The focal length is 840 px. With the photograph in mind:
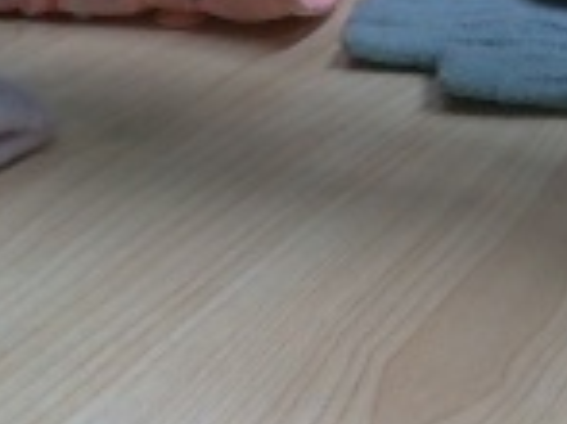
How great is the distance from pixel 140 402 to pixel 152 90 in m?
0.144

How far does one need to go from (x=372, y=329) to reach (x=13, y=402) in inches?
3.12

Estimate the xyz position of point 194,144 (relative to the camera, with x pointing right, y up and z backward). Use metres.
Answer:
(-0.027, 0.020, -0.259)

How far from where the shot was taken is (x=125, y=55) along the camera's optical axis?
31.2 cm

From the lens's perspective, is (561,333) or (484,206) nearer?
(561,333)

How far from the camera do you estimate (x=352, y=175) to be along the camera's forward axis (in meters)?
0.242

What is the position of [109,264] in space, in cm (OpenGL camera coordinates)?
(-4.3, -1.3, -20.9)

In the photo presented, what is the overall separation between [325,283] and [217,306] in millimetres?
27

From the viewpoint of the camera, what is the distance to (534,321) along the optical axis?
0.190 metres

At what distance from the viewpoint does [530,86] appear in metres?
0.269

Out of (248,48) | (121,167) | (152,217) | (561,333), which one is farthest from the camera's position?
(248,48)

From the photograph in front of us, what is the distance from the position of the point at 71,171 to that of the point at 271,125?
64 millimetres

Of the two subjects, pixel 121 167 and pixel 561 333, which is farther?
pixel 121 167

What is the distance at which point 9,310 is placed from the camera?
0.195 metres

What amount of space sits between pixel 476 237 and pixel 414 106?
0.241 feet

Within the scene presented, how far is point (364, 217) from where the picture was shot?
0.225 m

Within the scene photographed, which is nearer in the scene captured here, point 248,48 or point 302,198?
point 302,198

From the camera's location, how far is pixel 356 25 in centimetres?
30.6

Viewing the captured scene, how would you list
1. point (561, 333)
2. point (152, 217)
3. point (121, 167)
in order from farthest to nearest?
point (121, 167), point (152, 217), point (561, 333)

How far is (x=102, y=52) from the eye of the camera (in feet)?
1.039

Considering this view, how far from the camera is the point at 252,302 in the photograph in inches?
7.72

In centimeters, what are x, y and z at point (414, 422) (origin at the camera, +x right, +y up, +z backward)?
(2.6, -4.2, -16.5)

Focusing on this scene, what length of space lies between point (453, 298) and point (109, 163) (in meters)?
0.110
